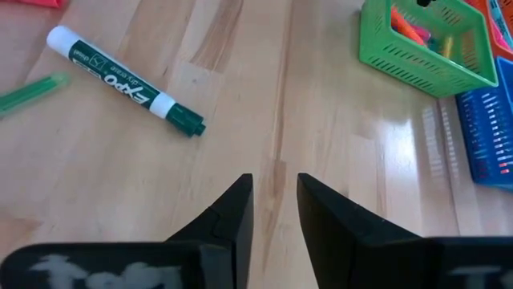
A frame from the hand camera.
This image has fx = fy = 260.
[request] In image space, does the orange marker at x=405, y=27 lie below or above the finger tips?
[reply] Above.
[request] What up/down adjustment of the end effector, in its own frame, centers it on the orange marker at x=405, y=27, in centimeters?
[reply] 7.5 centimeters up.
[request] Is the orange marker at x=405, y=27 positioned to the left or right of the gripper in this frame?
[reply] Right.
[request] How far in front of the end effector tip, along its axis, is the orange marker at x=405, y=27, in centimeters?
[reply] Roughly 24.6 centimeters.
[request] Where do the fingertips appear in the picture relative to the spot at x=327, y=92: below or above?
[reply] Below.
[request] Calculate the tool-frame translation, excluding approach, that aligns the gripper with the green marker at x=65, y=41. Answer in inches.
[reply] 5.5 inches to the left and 2.3 inches up.
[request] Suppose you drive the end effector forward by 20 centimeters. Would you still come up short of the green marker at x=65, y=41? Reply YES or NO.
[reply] NO.
